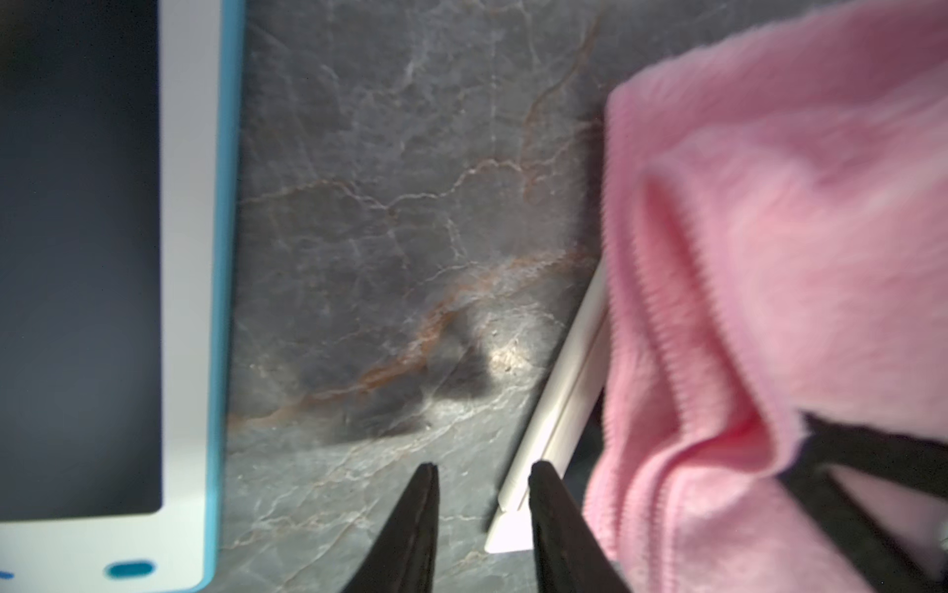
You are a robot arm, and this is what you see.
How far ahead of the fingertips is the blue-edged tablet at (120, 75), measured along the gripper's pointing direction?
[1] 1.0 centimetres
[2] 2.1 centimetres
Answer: 1
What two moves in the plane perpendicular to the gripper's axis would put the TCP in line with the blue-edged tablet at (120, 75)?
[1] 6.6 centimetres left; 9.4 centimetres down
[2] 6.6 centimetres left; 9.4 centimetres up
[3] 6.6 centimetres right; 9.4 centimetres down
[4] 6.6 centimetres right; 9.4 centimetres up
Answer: 2
